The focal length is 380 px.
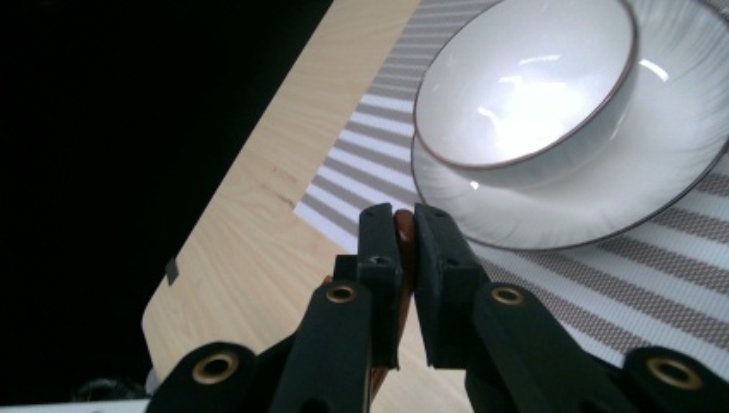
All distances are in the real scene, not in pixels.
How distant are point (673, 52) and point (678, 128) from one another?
0.047 meters

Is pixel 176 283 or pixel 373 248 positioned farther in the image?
pixel 176 283

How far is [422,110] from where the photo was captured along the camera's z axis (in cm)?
23.1

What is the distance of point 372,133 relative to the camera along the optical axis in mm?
370

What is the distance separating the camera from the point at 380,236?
8.8 cm

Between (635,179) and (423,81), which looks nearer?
(635,179)

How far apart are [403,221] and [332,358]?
56mm

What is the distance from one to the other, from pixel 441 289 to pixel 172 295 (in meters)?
0.517

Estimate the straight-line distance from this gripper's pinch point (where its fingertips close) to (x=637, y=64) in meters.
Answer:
0.139

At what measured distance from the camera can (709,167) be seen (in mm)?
162

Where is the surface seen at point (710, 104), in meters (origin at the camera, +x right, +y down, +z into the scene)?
(0.172, -0.051, 0.184)

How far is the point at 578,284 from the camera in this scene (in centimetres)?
20.3

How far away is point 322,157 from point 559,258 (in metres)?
0.264

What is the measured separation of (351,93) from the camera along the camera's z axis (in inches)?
16.62

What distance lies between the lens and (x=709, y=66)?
19.0 centimetres

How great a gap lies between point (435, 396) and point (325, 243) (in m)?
0.166

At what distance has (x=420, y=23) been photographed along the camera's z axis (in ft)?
1.292

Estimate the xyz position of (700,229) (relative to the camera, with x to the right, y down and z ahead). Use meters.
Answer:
(0.163, 0.011, 0.180)

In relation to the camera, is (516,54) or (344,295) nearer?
(344,295)

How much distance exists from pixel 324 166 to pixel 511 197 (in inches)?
8.41

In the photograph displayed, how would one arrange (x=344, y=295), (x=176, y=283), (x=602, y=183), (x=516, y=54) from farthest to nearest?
1. (x=176, y=283)
2. (x=516, y=54)
3. (x=602, y=183)
4. (x=344, y=295)

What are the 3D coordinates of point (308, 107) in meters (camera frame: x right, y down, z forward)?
(-0.070, -0.125, 0.473)

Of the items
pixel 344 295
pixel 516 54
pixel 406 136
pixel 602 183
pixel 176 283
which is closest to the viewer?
pixel 344 295

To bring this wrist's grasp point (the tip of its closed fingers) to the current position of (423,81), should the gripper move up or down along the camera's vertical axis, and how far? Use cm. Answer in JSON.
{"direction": "up", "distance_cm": 8.5}

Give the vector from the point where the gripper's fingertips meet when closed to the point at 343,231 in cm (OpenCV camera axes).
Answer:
(-2.8, 1.6, 22.7)

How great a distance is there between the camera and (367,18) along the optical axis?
1.544ft

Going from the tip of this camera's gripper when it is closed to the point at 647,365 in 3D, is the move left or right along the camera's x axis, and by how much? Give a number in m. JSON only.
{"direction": "right", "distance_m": 0.032}
